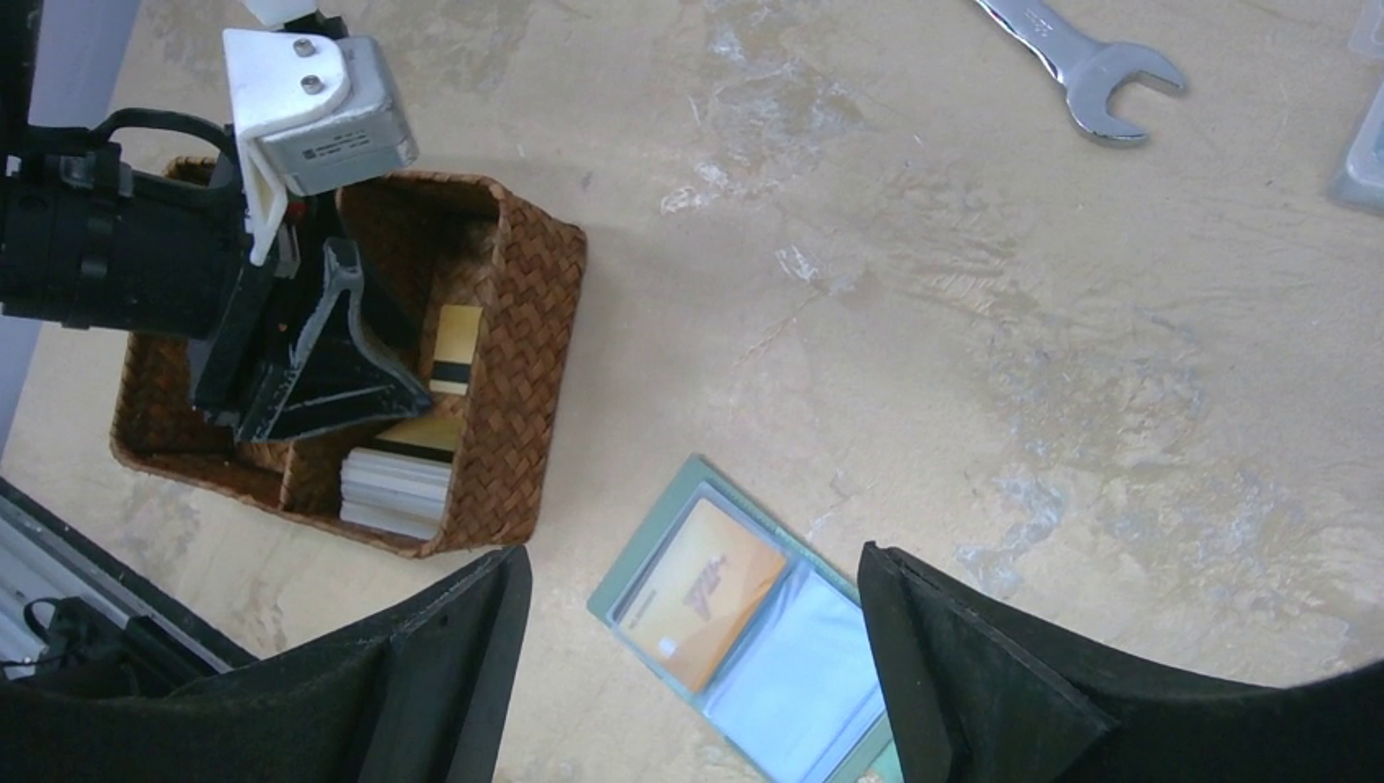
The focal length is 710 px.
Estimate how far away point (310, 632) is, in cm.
46.6
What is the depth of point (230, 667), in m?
0.482
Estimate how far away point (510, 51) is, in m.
0.443
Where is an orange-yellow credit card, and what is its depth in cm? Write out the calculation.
Location: (718, 566)
Edge pixels: (654, 659), (745, 527)
Size in the image = √((745 − 654)² + (659 − 527)²) = 160 px
Real size ≈ 8.5 cm
Distance = focal length × real size / size in the image = 710 × 8.5 / 160 = 37.7 cm
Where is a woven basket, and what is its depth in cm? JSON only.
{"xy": [464, 245], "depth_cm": 44.2}
